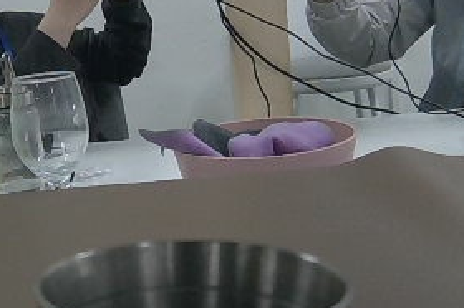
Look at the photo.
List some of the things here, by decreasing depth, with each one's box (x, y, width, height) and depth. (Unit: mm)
purple plush toy: [229, 119, 106, 38], 796 mm
pink basket: [176, 116, 180, 63], 761 mm
clear wine glass: [10, 71, 79, 119], 747 mm

